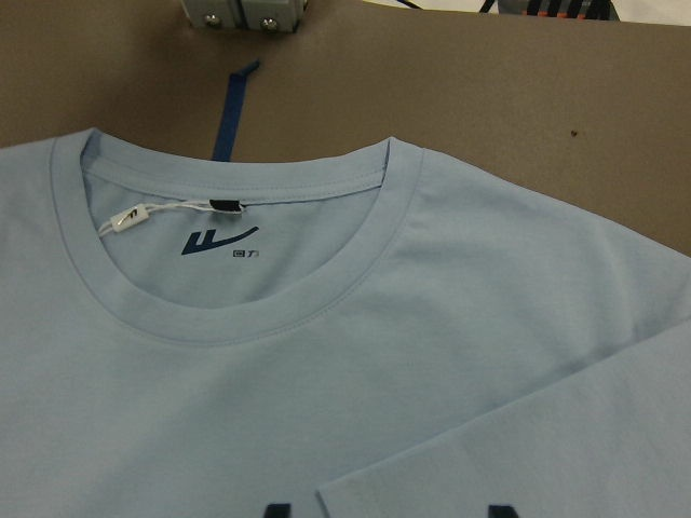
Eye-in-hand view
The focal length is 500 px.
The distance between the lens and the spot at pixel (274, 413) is 9 in.
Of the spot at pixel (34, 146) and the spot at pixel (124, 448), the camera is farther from the spot at pixel (34, 146).
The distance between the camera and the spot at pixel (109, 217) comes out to 10 in.
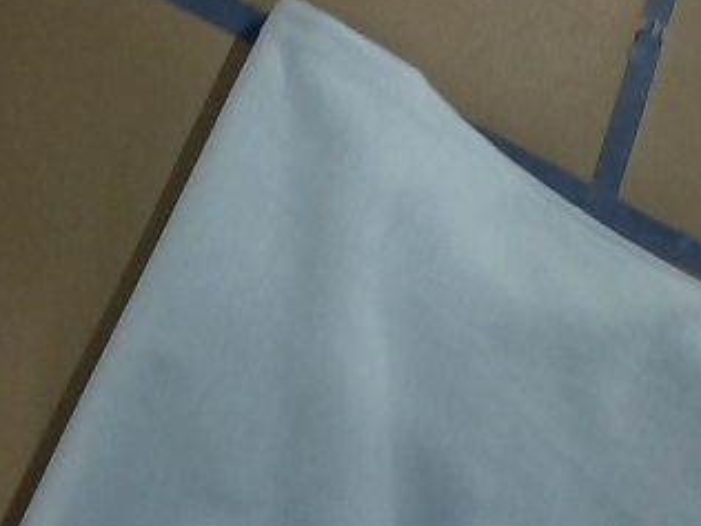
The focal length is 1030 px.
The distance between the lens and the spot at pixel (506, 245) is 11 in.
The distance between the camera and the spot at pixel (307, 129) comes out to 11 in.
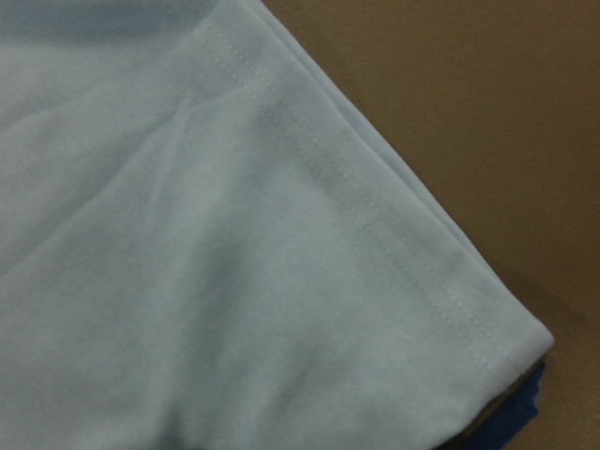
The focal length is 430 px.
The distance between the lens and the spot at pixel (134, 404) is 5 in.
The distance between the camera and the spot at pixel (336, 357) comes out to 5 in.
